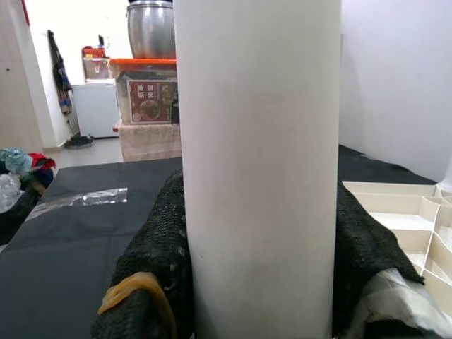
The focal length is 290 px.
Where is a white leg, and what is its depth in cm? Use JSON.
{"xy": [257, 169], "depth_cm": 5.4}
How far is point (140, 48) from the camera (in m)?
1.152
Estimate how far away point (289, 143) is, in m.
0.055
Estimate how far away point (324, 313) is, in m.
0.062
